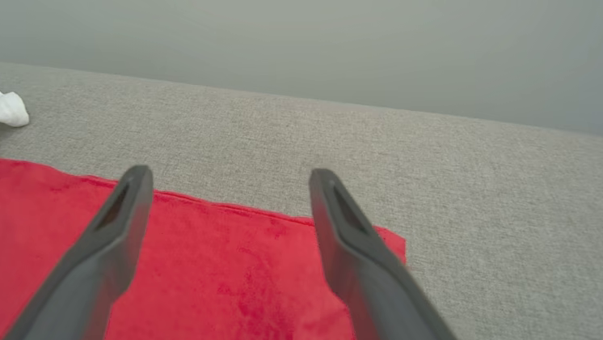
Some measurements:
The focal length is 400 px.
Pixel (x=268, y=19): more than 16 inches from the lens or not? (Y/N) Y.
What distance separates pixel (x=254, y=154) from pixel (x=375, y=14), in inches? I get 12 inches.
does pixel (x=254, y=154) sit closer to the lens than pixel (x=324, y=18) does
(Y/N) Y.
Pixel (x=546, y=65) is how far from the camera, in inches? Looks like 21 inches.
